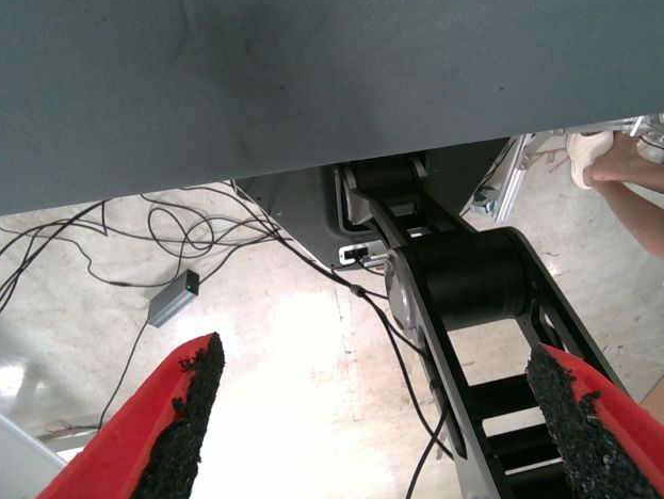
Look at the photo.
- In this picture, how far from the camera is the spot at pixel (x=350, y=98)?
- 18.7 cm from the camera.
- How far away from the viewer does the spot at pixel (x=399, y=243) sit?
- Its depth is about 59.0 cm.
- From the camera, how far is the spot at pixel (x=11, y=131)?
- Maybe 16.8 cm.
- How far back from the lens is the spot at pixel (x=614, y=19)?
- Approximately 18.9 cm.
- Answer this for the image: the spot at pixel (x=410, y=181) closer to the camera than the spot at pixel (x=26, y=380)?
- Yes.
- So how far away from us is the spot at pixel (x=355, y=438) in this picture?
- Around 231.7 cm.
- distance from the spot at pixel (x=355, y=438) to the spot at pixel (x=11, y=131)?
- Roughly 243.7 cm.
